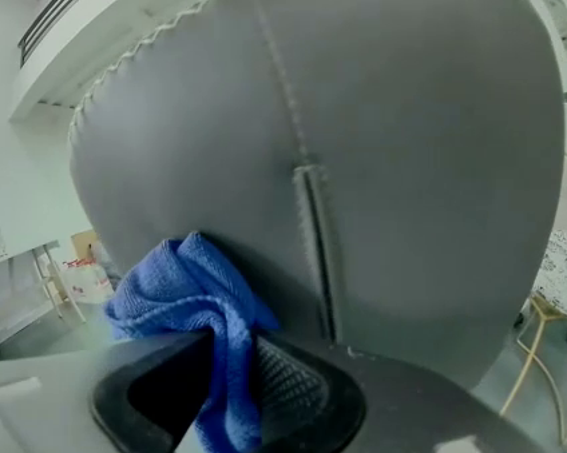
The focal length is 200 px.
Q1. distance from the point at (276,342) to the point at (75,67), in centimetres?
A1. It comes to 305.9 centimetres.

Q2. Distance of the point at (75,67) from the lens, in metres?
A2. Around 1.121 metres.

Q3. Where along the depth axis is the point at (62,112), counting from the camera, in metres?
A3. It's about 1.572 metres away.

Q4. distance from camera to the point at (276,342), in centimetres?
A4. It's roughly 8.4 centimetres from the lens.

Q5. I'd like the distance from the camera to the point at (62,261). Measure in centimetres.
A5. Looks like 160.7 centimetres.

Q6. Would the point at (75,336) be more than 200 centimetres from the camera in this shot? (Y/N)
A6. N.

